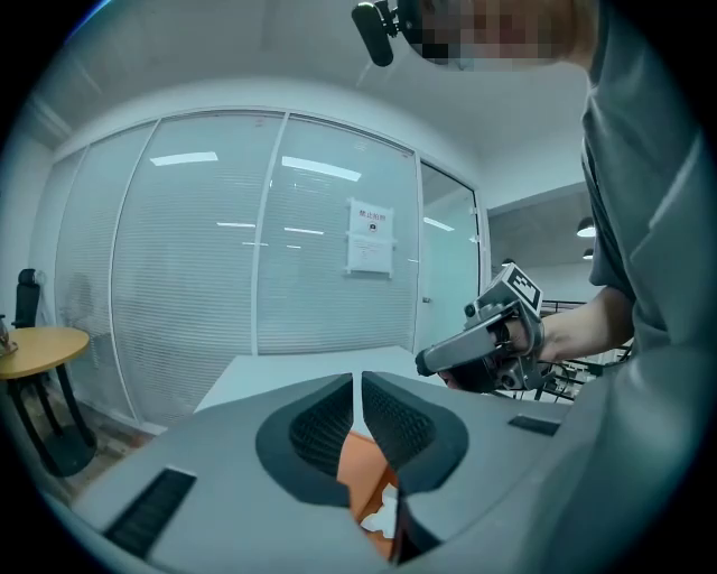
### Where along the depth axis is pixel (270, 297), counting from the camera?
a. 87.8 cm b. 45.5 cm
a

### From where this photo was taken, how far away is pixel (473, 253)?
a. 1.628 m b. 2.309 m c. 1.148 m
a

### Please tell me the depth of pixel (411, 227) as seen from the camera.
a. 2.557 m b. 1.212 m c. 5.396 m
b

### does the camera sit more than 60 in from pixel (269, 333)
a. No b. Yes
a

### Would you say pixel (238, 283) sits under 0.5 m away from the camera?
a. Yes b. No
b

